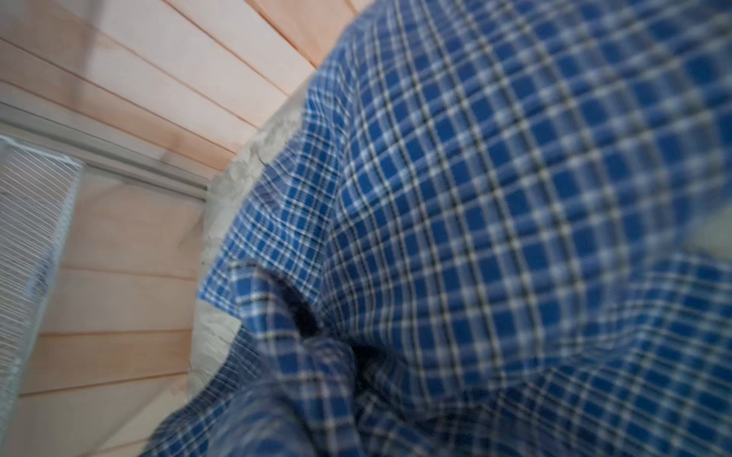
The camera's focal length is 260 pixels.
<question>Okay, the spot at x=242, y=96 versus the spot at x=195, y=22: which one's closer to the camera?</question>
<answer>spot at x=195, y=22</answer>
<question>What's the distance from my viewpoint to the spot at x=129, y=25 in millimetres? A rough figure will do. Number only.</question>
<answer>231</answer>
<question>Give an estimate of the distance between the spot at x=117, y=194 and the spot at x=195, y=22. Measure in millimetres. A rough figure will do. Number only.</question>
<answer>269</answer>
<question>Length of the straight line joining the spot at x=137, y=216 and the spot at x=112, y=390 in millimetres? A rough figure will do. Number only.</question>
<answer>216</answer>
<question>which one closer to camera, the spot at x=137, y=216 or the spot at x=112, y=390?</question>
<answer>spot at x=112, y=390</answer>
<question>Along the camera's optical axis, how much farther is the spot at x=117, y=194 than the spot at x=222, y=106 in millimetres? A rough figure will do. Number only.</question>
<answer>54</answer>
<question>How much is the distance from the spot at x=222, y=106 to the spot at x=129, y=25 in millimetres? A rough figure will do. Number only.</question>
<answer>95</answer>
